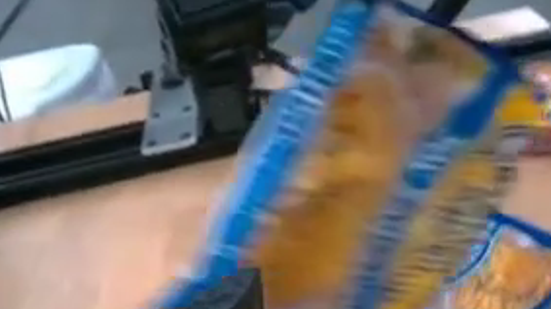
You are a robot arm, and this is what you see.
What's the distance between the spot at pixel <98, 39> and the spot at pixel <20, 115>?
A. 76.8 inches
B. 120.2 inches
A.
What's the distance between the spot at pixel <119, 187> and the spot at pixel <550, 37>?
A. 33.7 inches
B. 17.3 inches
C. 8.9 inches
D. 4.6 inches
B.
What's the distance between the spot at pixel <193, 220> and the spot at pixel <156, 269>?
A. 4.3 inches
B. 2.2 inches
B.
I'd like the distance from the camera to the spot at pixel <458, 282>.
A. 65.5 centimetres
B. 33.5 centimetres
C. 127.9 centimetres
B.
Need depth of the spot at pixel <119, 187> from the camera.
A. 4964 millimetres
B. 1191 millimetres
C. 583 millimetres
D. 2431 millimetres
C.
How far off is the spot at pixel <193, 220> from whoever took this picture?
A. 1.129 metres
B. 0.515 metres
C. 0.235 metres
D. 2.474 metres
B.
